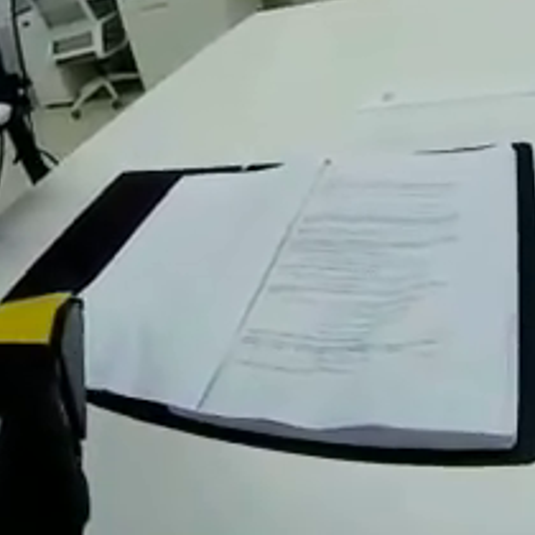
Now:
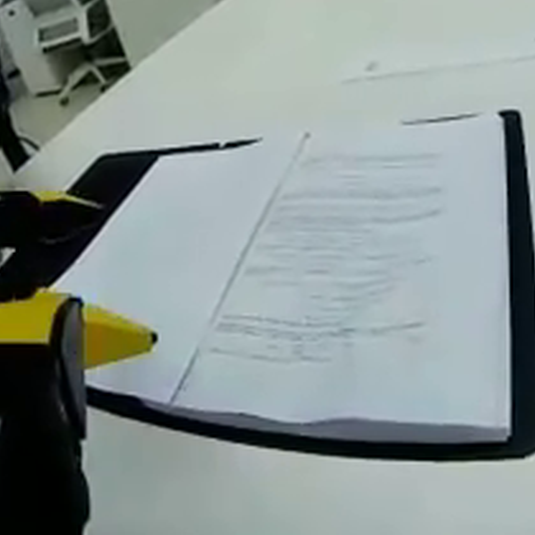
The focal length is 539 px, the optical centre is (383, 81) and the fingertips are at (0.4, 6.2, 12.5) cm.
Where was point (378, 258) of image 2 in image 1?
[395, 279]
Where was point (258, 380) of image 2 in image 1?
[281, 390]
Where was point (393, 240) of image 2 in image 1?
[410, 263]
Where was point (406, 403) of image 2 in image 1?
[419, 412]
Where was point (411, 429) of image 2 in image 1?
[423, 435]
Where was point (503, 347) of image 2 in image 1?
[510, 363]
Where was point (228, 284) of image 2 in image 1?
[251, 300]
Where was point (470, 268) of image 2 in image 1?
[481, 290]
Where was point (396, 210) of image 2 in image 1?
[412, 234]
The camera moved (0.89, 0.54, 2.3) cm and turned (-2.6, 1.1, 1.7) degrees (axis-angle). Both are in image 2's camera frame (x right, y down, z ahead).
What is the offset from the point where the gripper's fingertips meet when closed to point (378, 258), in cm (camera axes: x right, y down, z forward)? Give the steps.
In image 1: (395, 279)
Lens distortion: too large to triangulate
Estimated depth: about 33.3 cm
Right of the camera: about -0.3 cm
Down from the camera: about 11.4 cm
From the fingertips = (right, down, depth) - fingertips = (-0.3, 11.4, 33.3) - (0.4, 6.2, 12.5) = (-0.7, 5.2, 20.8) cm
Between the fingers? no
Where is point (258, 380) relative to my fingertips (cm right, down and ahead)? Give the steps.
In image 1: (281, 390)
Lens distortion: too large to triangulate
Estimated depth: about 26.0 cm
Right of the camera: about -6.9 cm
Down from the camera: about 16.6 cm
From the fingertips = (right, down, depth) - fingertips = (-6.9, 16.6, 26.0) - (0.4, 6.2, 12.5) = (-7.3, 10.4, 13.5) cm
Between the fingers? no
